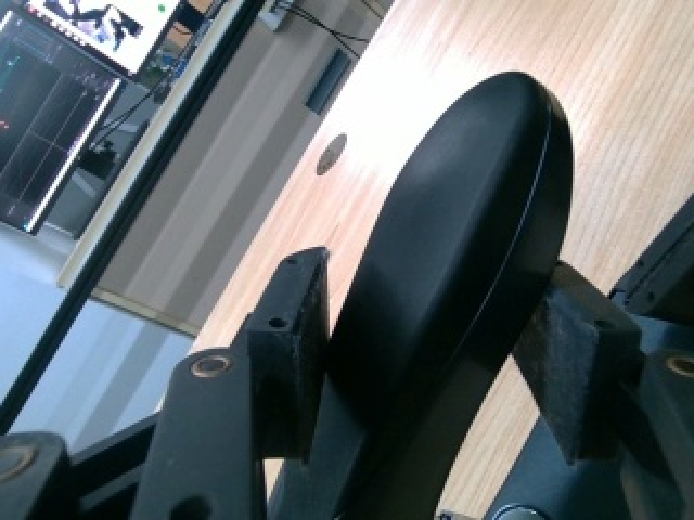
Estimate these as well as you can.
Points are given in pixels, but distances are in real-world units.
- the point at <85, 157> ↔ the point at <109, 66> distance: 33.3 centimeters
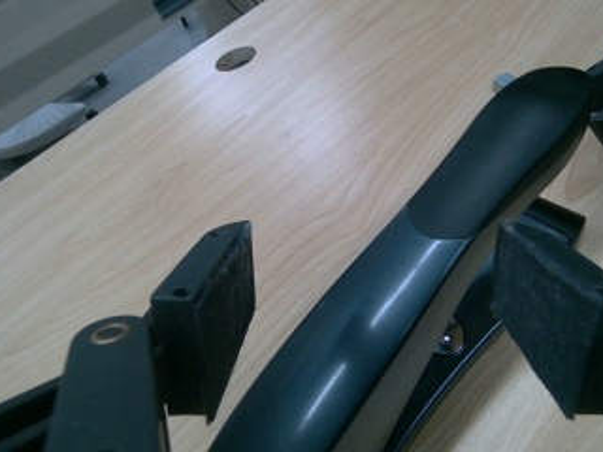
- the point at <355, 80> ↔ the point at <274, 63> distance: 10.9 centimeters
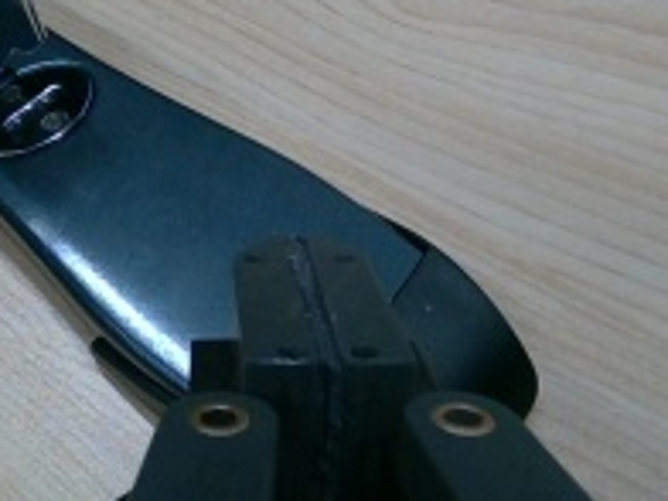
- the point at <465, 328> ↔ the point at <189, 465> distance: 5.3 centimeters
